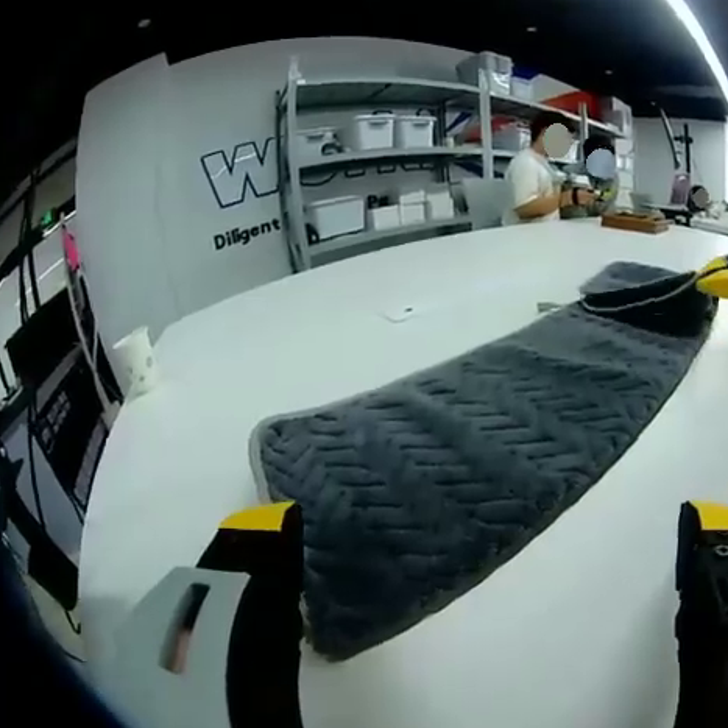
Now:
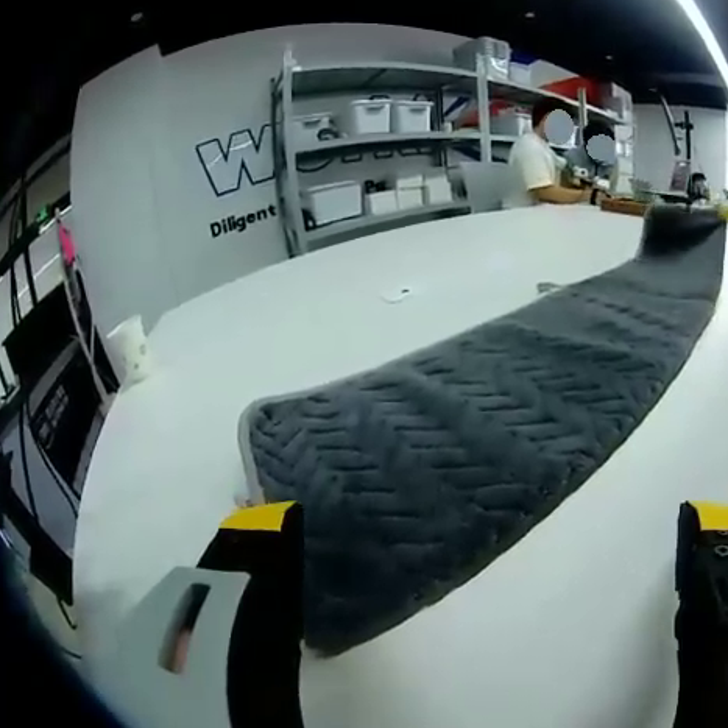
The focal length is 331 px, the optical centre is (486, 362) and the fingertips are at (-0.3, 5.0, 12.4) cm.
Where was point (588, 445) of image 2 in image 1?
[584, 463]
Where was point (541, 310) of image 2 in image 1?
[541, 331]
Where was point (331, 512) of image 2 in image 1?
[339, 525]
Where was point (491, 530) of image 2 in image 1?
[492, 544]
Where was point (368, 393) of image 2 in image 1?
[374, 412]
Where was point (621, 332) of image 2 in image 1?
[618, 352]
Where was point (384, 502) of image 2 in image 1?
[390, 517]
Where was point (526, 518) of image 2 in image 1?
[525, 531]
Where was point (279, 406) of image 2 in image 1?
[288, 424]
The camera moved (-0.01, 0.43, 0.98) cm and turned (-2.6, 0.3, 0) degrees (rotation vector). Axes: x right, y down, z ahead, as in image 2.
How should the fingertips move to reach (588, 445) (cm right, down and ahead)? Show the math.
Match in image 1: (584, 463)
Lens distortion: small
Corrected for the turn = (584, 463) rotated by (2.6, -0.3, 0) degrees = (581, 447)
Shift in x = 581 − 588 = -7 px, too small to triangulate
Depth ≈ 17.5 cm
Right of the camera ≈ 5.7 cm
Down from the camera ≈ 4.6 cm
From the fingertips = (right, down, depth) − fingertips = (5.7, 4.6, 17.5) − (-0.3, 5.0, 12.4) = (6.0, -0.4, 5.1) cm
Would closing now pinch that exact spot? no
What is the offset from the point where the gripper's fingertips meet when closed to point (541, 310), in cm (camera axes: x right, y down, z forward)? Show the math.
Match in image 1: (541, 331)
Lens distortion: small
Corrected for the turn = (541, 331) rotated by (2.6, -0.3, 0) degrees = (540, 316)
Shift in y = 316 − 310 = 6 px, too small to triangulate
Depth ≈ 33.5 cm
Right of the camera = (x − centre x) × depth / focal length = (541 − 486) × 33.5 / 331 = 5.6 cm
Down from the camera = (y − centre y) × depth / focal length = (310 − 362) × 33.5 / 331 = -5.3 cm
From the fingertips = (right, down, depth) − fingertips = (5.6, -5.3, 33.5) − (-0.3, 5.0, 12.4) = (5.9, -10.3, 21.1) cm
Would closing now pinch that exact spot? no
